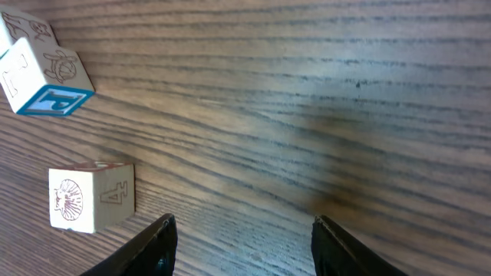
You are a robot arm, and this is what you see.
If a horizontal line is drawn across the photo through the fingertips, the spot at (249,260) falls below it.
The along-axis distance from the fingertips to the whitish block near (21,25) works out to 8 cm.
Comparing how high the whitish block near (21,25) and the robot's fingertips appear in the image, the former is higher.
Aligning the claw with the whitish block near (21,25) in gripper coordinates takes 13 cm left and 7 cm up.
